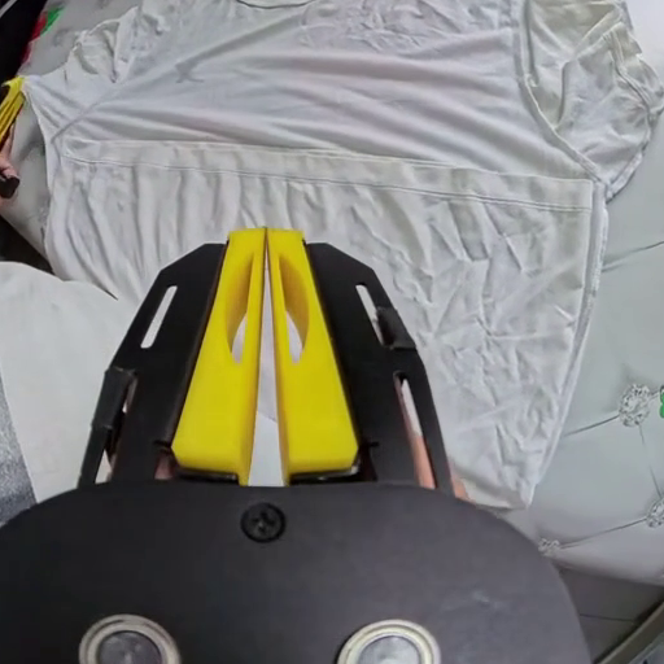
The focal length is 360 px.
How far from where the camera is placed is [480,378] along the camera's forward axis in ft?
0.87

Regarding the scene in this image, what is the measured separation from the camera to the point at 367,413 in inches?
2.87

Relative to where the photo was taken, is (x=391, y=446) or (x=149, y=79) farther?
(x=149, y=79)

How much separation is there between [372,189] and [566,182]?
6.06 inches

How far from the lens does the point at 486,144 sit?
246 millimetres

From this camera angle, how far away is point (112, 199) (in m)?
0.33

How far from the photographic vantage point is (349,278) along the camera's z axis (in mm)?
98

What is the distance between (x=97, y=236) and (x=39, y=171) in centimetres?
20.0

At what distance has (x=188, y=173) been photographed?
30.4 cm

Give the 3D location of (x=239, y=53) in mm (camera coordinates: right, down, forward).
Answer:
(-83, -275, 282)

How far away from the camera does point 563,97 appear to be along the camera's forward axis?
227 millimetres

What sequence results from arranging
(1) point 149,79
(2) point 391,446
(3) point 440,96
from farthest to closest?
(1) point 149,79
(3) point 440,96
(2) point 391,446

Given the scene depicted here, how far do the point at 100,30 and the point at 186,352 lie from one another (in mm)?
588

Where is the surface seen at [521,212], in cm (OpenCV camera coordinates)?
(14.5, -8.0, 24.7)

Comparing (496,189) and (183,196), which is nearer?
(496,189)

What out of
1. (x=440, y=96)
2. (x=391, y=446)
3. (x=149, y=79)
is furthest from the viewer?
(x=149, y=79)

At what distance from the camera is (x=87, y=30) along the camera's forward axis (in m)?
0.34

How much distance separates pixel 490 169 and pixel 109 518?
0.29 meters

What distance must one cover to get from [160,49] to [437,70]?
0.31 m

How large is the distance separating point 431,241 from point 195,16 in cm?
36.2

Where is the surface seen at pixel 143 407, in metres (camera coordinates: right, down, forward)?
(-0.036, 0.016, 0.065)

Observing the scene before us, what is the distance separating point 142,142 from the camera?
0.31 m

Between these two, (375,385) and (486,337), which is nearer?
(375,385)
